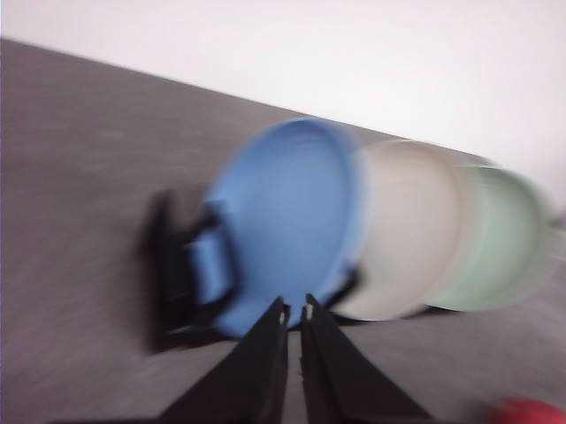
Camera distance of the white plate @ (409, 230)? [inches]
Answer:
About 18 in.
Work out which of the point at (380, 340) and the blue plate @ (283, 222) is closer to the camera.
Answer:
The blue plate @ (283, 222).
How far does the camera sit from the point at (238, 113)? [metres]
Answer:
About 0.72 m.
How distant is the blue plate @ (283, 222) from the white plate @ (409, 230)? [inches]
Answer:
About 6 in.
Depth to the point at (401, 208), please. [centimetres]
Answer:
About 46 cm.
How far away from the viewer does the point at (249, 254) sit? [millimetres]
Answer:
About 408 mm.
